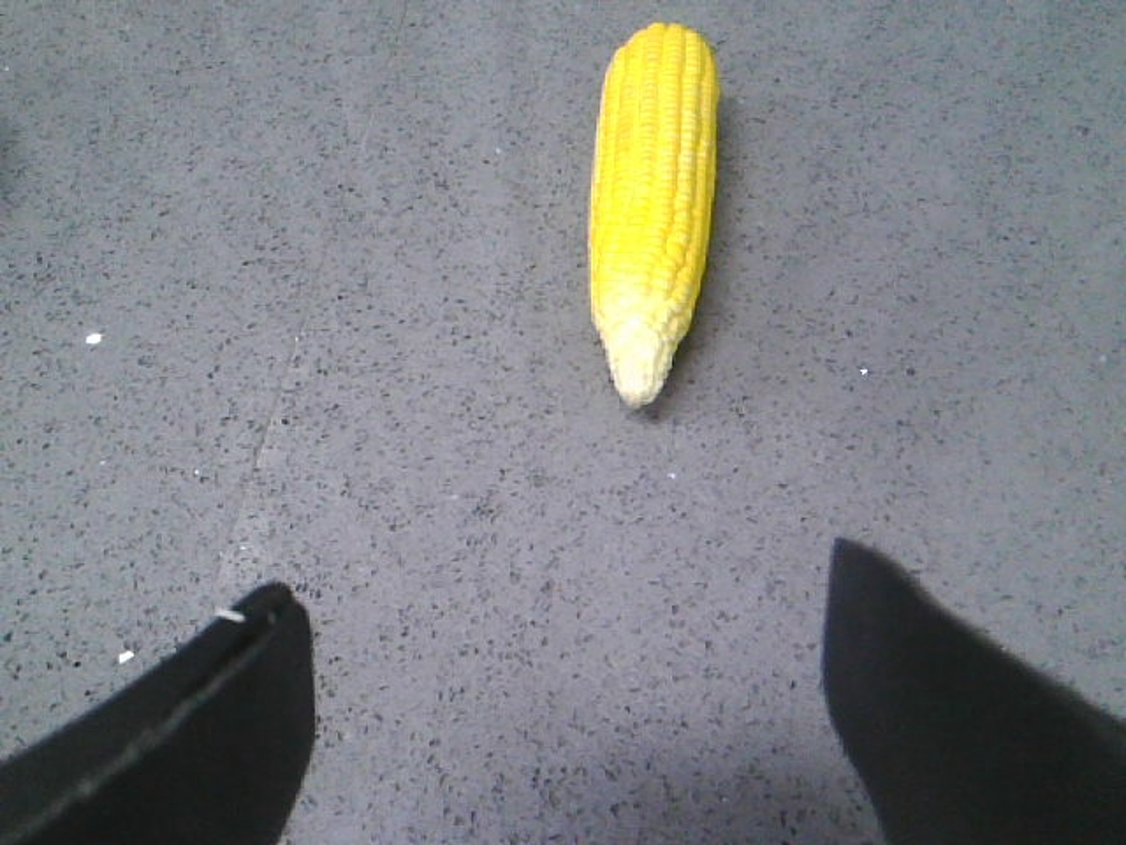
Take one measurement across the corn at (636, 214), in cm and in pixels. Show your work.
Actual size ~ 4.5 cm
Edge pixels: (591, 211), (710, 220)
Size in the image = sqrt((710 - 591)**2 + (220 - 211)**2) = 119 px
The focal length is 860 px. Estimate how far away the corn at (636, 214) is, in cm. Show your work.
Depth = focal length * actual size / size in the image = 860 * 4.5 / 119 = 32.5 cm
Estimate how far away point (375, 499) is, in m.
0.30
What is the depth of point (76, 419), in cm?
31.9
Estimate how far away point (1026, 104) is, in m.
0.41
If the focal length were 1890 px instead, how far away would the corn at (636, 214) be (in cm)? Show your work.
Depth = focal length * actual size / size in the image = 1890 * 4.5 / 119 = 71.5 cm
